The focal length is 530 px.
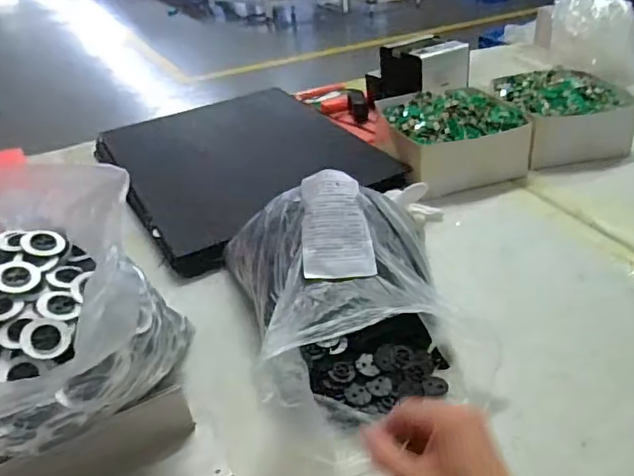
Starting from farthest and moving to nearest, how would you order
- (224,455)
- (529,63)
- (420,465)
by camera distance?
(529,63) → (224,455) → (420,465)

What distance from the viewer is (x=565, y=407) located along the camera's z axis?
48.3 centimetres

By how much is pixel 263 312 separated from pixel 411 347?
152 mm

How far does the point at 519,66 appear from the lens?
1.357 meters

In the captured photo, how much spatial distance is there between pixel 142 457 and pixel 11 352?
0.566ft

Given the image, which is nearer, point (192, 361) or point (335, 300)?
point (335, 300)

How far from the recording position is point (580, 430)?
462 mm

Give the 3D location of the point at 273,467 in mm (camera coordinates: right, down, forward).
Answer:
(-37, 200, 471)

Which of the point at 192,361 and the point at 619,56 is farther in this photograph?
the point at 619,56

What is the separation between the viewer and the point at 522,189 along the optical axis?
0.808 metres

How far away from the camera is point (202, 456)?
1.586 feet

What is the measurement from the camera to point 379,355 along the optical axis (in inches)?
20.84

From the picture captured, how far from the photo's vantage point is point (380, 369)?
52.1 cm

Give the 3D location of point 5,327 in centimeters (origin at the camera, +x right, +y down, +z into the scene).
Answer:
(-19.6, 5.8, 37.2)

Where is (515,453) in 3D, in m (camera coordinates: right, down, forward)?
(0.179, 0.195, 0.457)

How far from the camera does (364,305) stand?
482 millimetres

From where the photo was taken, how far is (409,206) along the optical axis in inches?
30.45

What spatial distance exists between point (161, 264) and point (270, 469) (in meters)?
0.339

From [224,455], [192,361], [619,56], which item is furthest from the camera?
[619,56]

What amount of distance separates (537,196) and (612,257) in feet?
0.565

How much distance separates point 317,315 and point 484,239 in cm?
32.9

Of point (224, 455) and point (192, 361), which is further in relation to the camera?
point (192, 361)

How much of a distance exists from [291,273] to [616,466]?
33.9cm
